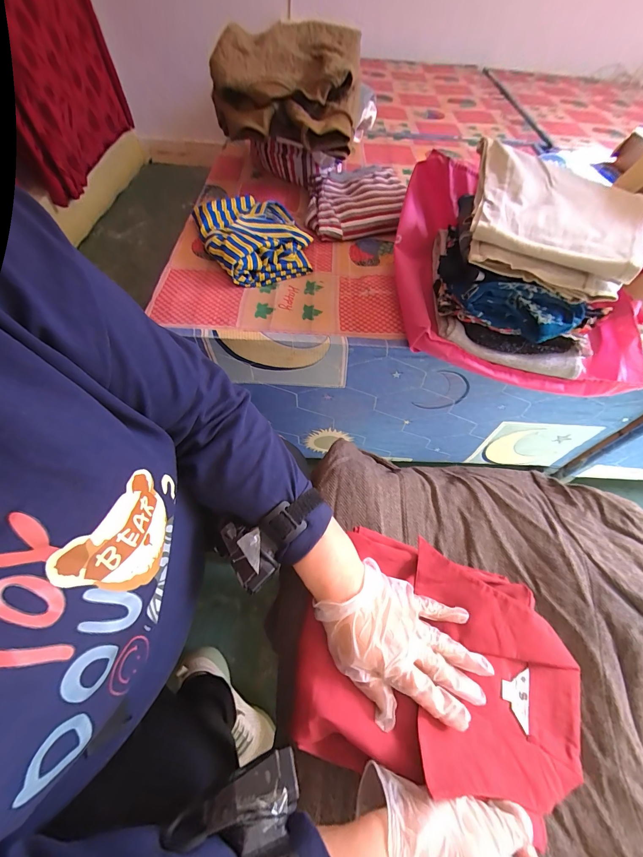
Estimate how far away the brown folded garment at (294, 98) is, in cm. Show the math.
Endpoints: (212, 90), (359, 90)
Physical size ≈ 30.8 cm
Size in pixels = 359 - 212 = 147 px
Focal length ≈ 330 px
Depth = focal length · physical size / size in pixels = 330 · 30.8 / 147 = 69.1 cm
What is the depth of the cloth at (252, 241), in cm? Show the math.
Endpoints: (200, 239), (312, 239)
Physical size ≈ 22.4 cm
Size in pixels = 312 - 200 = 112 px
Depth = focal length · physical size / size in pixels = 330 · 22.4 / 112 = 66.0 cm
